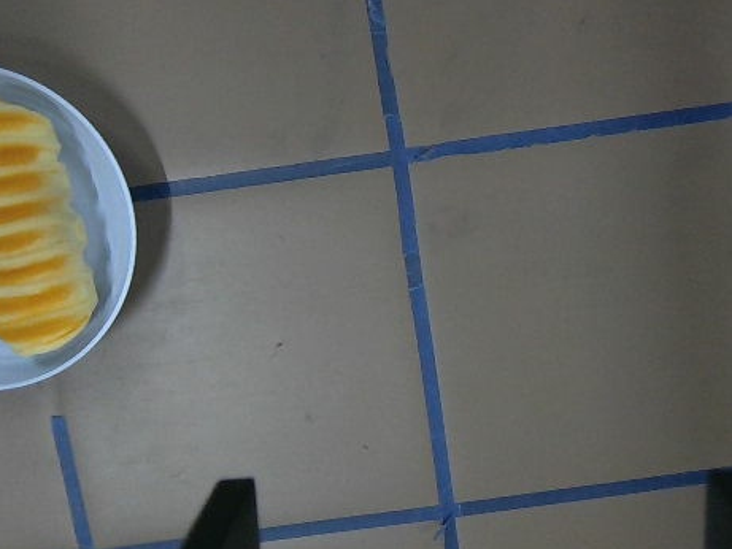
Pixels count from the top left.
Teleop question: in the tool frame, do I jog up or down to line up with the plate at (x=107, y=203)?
up
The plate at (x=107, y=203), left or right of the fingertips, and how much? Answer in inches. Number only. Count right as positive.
-8.3
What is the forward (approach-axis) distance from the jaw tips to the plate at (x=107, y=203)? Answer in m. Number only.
0.310
